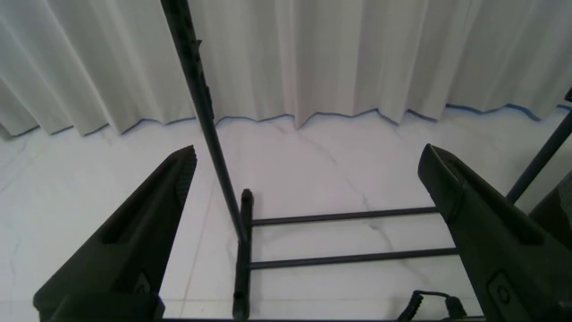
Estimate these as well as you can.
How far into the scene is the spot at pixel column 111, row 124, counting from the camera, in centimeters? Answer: The depth is 125.7 centimeters.
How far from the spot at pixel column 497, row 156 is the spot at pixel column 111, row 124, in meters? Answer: I get 1.578 meters.
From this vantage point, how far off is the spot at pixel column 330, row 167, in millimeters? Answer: The camera is 1071 millimeters from the spot at pixel column 330, row 167.
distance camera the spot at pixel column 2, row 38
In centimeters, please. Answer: Roughly 102.1 centimeters from the viewpoint.
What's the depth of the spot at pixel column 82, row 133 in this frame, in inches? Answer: 49.8 inches or so.
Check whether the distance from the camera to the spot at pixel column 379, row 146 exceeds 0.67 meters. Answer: yes
